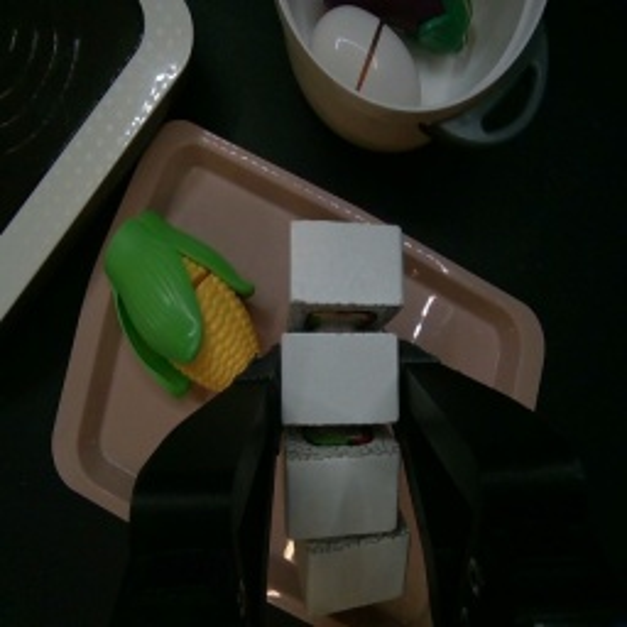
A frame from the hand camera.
**Who's farther from the camera here, the pink tray located at (466, 319) or the toy corn cob located at (177, 300)?**
the pink tray

**Report the depth value at the point at (295, 513).**
11 cm

**What's the depth of the point at (84, 566) in this frame?**
21 cm

